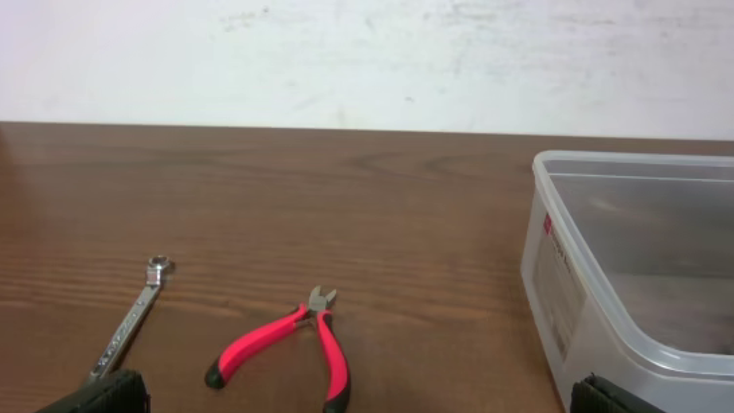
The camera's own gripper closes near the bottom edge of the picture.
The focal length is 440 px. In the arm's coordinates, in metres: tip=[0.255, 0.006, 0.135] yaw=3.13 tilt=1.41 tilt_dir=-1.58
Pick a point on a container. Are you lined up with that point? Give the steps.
Container: at (655, 260)
Going straight down, the gripper lands: below the picture
Offset right in the picture ≈ 0.235 m
Offset up in the picture ≈ 0.219 m
Picture right, in the arm's axes = (cos(yaw), sin(yaw)) = (cos(3.13), sin(3.13)) = (-1.000, 0.012)
Picture up, in the arm's axes = (-sin(yaw), cos(yaw)) = (-0.012, -1.000)
Move = offset right × picture right + offset up × picture up = 0.235 × (-1.000, 0.012) + 0.219 × (-0.012, -1.000) = (-0.238, -0.216) m
Goal = tip + move = (0.255, 0.006) + (-0.238, -0.216) = (0.017, -0.210) m
Length of the move = √((-0.238)² + (-0.216)²) = 0.321 m
Lined up (within 0.02 m)? 0.321 ≥ 0.02, so no
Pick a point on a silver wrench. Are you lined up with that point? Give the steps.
Silver wrench: at (161, 267)
Going straight down, the gripper lands: below the picture
Offset right in the picture ≈ -0.157 m
Offset up in the picture ≈ 0.209 m
Picture right, in the arm's axes = (cos(yaw), sin(yaw)) = (cos(3.13), sin(3.13)) = (-1.000, 0.012)
Picture up, in the arm's axes = (-sin(yaw), cos(yaw)) = (-0.012, -1.000)
Move = offset right × picture right + offset up × picture up = -0.157 × (-1.000, 0.012) + 0.209 × (-0.012, -1.000) = (0.154, -0.211) m
Goal = tip + move = (0.255, 0.006) + (0.154, -0.211) = (0.409, -0.205) m
Length of the move = √(0.154² + (-0.211)²) = 0.261 m
Lined up (within 0.02 m)? 0.261 ≥ 0.02, so no
